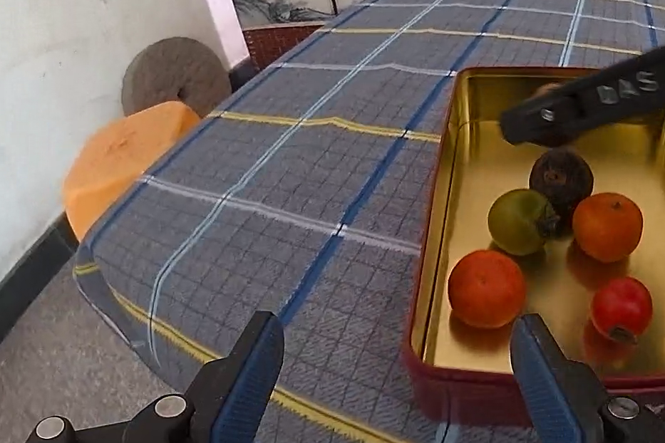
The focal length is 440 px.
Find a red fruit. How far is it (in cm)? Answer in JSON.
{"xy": [621, 308], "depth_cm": 17.6}
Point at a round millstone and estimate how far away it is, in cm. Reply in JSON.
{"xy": [176, 75], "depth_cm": 144.2}
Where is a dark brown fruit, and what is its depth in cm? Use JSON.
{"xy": [561, 179], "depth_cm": 24.3}
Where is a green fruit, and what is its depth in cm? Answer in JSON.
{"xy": [518, 221], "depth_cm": 21.8}
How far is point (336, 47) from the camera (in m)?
0.505
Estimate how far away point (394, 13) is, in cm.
57.5
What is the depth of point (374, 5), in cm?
62.2
